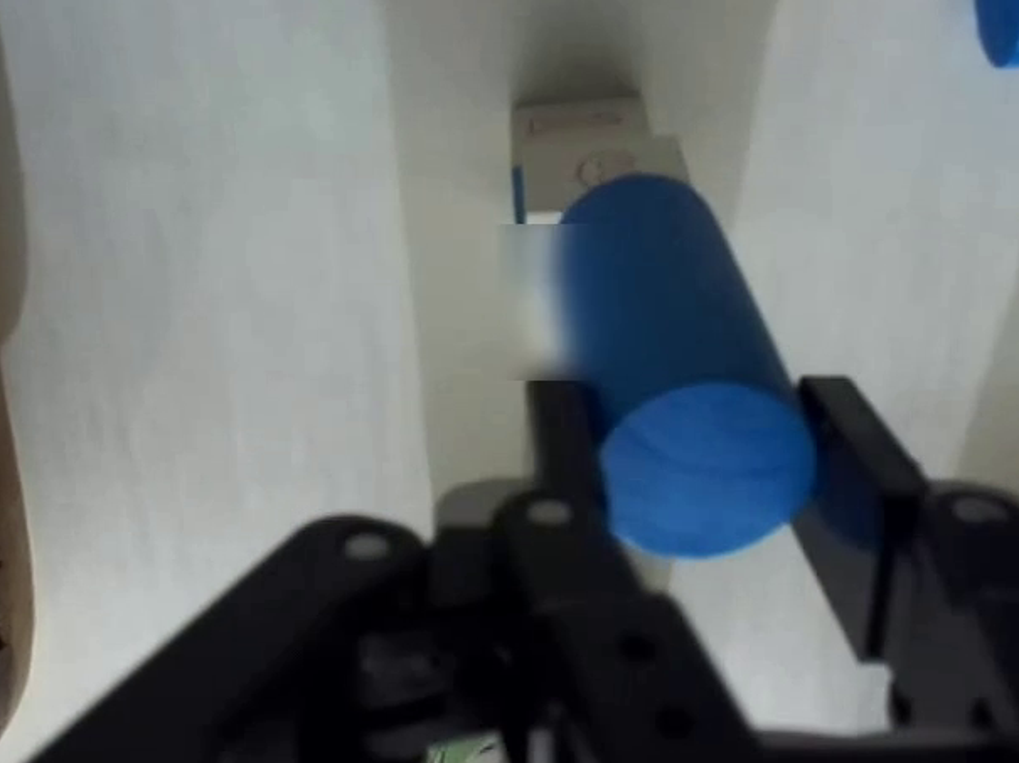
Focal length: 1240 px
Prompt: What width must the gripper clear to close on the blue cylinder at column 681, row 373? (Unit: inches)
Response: 1.0 inches

